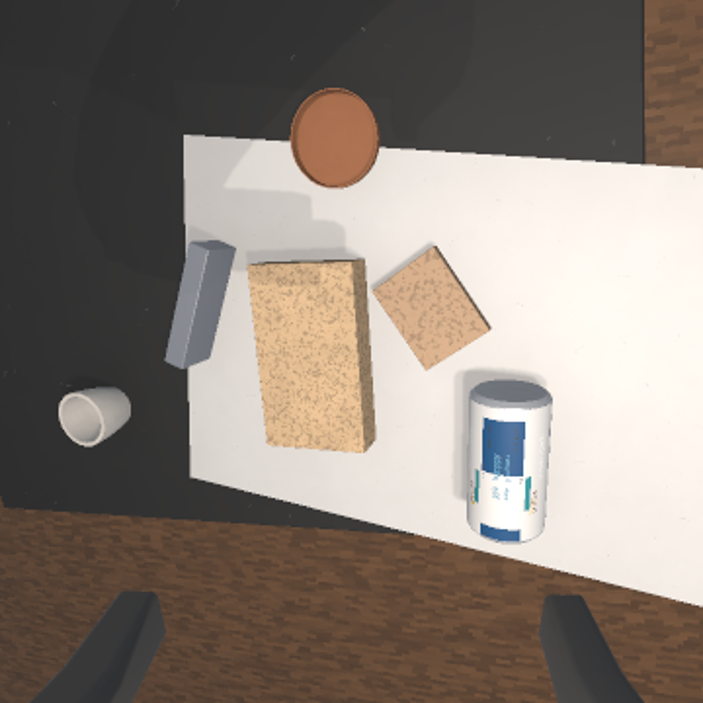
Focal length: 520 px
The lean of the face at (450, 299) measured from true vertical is 90°.
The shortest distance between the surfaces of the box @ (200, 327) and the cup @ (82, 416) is 10.6 centimetres.
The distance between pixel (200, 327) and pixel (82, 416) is 20.4 centimetres.
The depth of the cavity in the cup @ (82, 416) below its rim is 4.3 centimetres.
